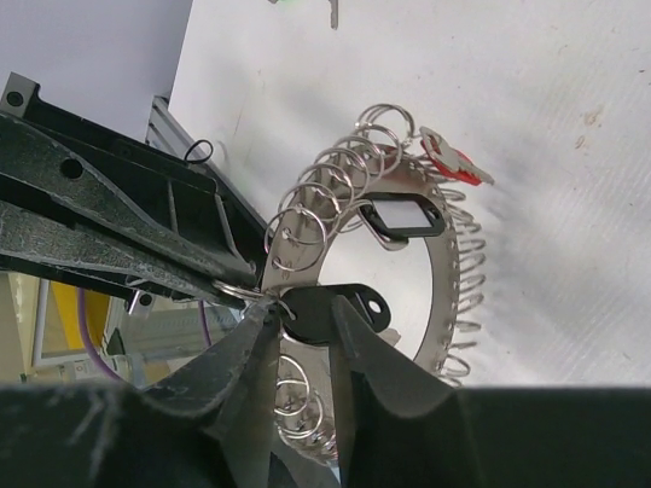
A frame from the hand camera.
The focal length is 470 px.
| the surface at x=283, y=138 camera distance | 0.458 m |
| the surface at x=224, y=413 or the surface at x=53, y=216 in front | the surface at x=224, y=413 |
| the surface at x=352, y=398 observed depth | 0.080 m |
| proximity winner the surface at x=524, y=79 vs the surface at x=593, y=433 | the surface at x=593, y=433 |
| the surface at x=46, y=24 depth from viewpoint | 0.594 m |
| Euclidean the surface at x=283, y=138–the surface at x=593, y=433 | 0.445 m |
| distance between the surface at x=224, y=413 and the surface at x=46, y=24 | 0.708 m |
